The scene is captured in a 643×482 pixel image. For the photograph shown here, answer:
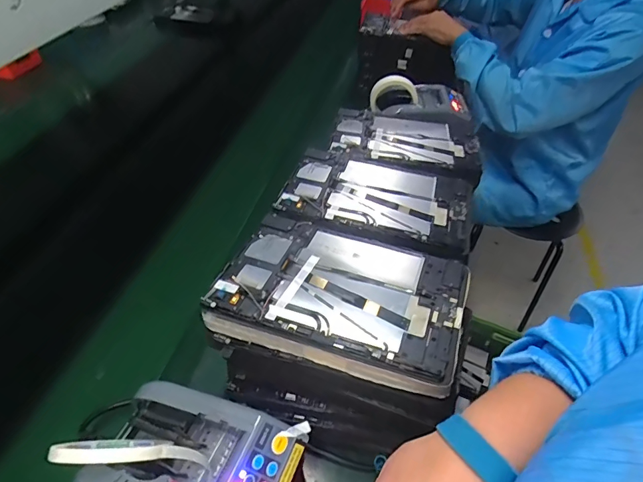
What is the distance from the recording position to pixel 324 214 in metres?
0.521

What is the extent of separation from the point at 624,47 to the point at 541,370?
79.7cm

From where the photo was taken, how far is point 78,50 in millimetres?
1422

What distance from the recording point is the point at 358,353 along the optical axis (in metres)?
0.376

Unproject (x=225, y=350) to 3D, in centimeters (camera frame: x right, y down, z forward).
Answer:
(-9.1, 10.5, 41.6)

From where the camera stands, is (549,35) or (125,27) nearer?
(549,35)

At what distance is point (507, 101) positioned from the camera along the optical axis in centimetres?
90.4

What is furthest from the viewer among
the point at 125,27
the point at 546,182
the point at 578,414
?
the point at 125,27

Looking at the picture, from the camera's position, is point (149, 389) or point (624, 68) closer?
point (149, 389)

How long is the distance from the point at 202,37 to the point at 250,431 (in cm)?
136.9

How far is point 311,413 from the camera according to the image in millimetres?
464

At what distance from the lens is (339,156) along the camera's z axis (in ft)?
2.006

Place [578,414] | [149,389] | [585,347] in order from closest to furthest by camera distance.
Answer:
[578,414] < [585,347] < [149,389]

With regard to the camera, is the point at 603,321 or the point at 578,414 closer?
the point at 578,414

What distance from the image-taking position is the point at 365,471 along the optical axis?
478mm

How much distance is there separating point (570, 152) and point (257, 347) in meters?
0.987

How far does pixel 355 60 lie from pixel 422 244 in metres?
0.754

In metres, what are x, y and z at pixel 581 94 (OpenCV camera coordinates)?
(0.542, -0.305, 0.827)

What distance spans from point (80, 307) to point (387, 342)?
4.043ft

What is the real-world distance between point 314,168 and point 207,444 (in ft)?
1.182

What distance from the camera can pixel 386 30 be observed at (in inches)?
41.58

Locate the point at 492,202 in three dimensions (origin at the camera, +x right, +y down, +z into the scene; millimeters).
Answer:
(485, -109, 1147)

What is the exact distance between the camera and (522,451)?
0.816 ft
